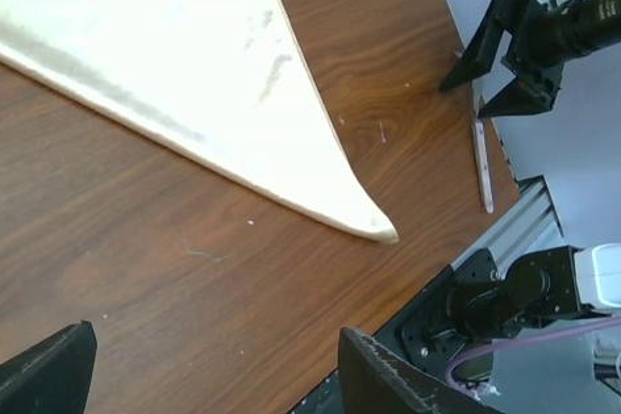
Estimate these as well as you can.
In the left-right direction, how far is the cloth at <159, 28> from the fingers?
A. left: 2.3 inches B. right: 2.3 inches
A. left: 2.3 inches
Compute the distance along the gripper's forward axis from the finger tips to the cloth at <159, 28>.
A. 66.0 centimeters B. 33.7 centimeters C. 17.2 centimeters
B. 33.7 centimeters
